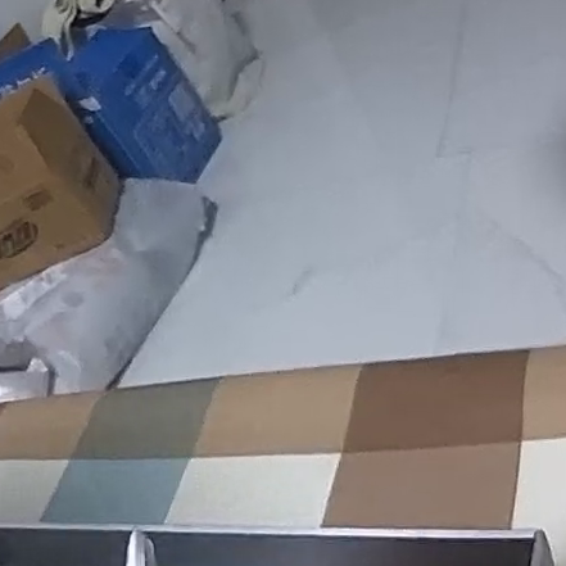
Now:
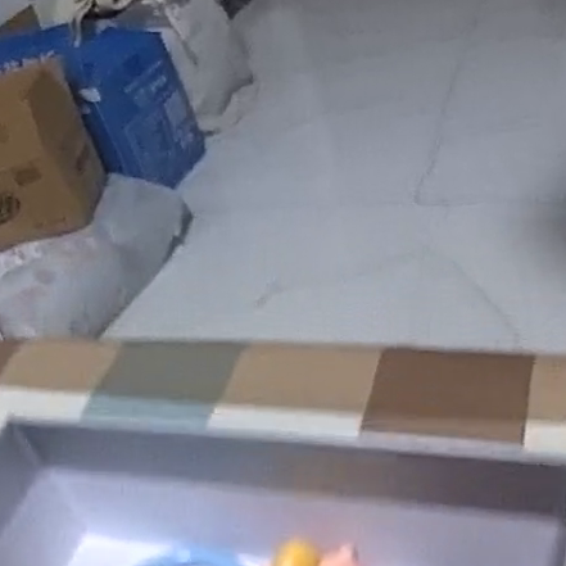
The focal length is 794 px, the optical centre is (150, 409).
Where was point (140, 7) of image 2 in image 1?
[125, 5]
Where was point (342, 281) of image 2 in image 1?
[374, 252]
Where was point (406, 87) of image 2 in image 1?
[411, 37]
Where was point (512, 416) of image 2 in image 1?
[506, 436]
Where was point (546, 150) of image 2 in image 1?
[562, 78]
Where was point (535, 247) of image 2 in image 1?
out of view
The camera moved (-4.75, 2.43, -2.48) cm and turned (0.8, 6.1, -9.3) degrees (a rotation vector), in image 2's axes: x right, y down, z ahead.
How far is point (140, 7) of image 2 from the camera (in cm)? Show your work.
Match in image 1: (125, 5)
Lens distortion: too large to triangulate
Depth by eye ≈ 132.1 cm
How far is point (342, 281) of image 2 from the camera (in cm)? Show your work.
Match in image 1: (374, 252)
Lens distortion: too large to triangulate
Depth by eye ≈ 107.2 cm
